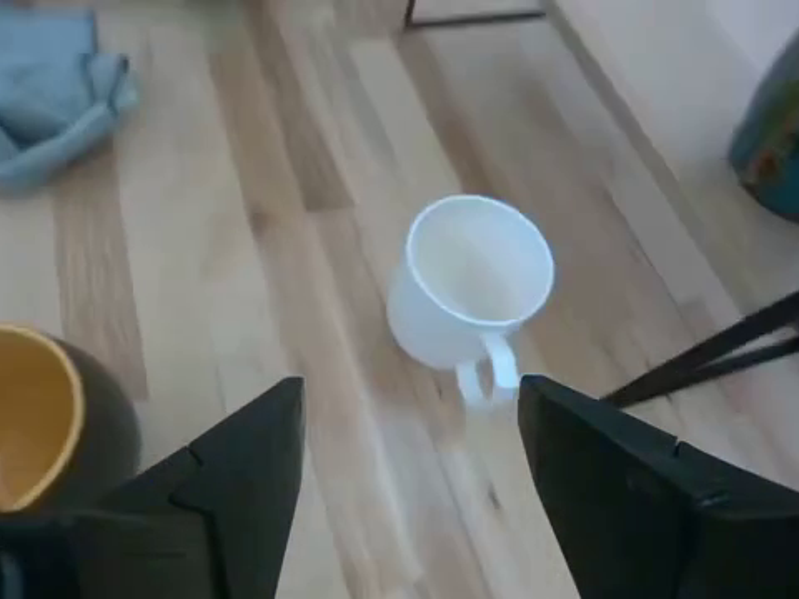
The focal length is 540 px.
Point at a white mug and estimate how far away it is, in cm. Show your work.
Location: (476, 273)
Endpoints: (444, 368), (499, 202)
Span in pixels = sqrt((499 - 444)**2 + (368 - 202)**2) = 175 px
True span ~ 11.0 cm
Depth = focal length * true span / span in pixels = 540 * 11.0 / 175 = 33.9 cm
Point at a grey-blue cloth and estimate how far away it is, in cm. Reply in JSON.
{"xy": [29, 97], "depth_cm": 38.1}
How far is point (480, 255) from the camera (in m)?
0.35
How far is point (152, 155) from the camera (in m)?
0.42
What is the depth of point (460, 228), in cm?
34.1
